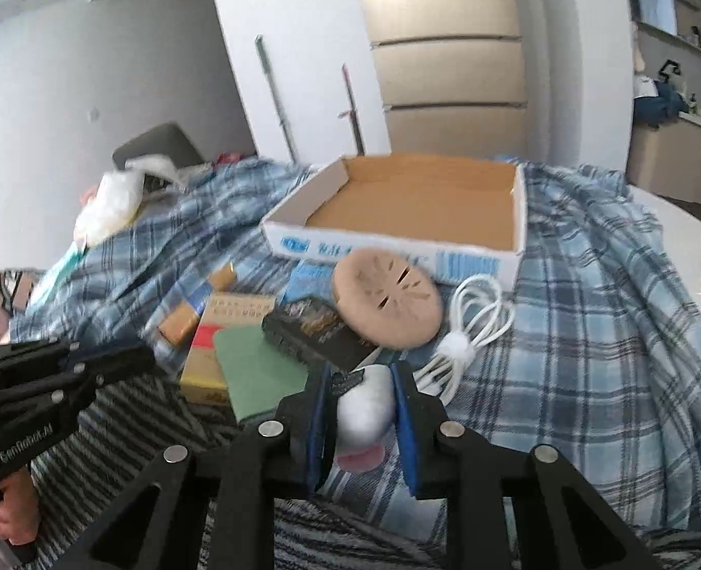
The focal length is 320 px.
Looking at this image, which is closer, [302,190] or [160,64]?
[302,190]

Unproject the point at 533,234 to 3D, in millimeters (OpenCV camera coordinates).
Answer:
(184, -52, 277)

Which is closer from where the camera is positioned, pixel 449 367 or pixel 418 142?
pixel 449 367

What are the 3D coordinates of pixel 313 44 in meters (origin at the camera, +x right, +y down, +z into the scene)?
(-0.197, -1.246, 1.282)

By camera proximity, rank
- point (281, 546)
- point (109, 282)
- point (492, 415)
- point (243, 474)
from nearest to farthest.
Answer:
point (243, 474), point (281, 546), point (492, 415), point (109, 282)

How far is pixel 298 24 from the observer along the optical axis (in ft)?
3.995

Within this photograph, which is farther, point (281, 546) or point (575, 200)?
point (575, 200)

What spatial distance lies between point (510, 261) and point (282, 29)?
1765mm

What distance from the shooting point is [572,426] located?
137 mm

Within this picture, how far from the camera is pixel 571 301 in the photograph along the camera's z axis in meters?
0.205

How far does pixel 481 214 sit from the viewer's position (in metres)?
0.317

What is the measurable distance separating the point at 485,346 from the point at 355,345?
0.089m

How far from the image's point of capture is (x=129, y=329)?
0.898 ft

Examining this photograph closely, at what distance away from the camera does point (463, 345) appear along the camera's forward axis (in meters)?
0.179

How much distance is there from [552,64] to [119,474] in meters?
1.779

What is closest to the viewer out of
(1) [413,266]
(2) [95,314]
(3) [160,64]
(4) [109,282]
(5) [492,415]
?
(5) [492,415]

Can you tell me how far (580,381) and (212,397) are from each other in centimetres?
23.7

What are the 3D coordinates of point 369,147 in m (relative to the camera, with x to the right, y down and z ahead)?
(0.102, -0.757, 1.620)

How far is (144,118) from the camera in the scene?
2.073 m

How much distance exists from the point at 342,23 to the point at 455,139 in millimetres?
892

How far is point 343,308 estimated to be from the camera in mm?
189

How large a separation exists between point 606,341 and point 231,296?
28.9 cm

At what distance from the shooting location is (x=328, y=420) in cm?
9.0
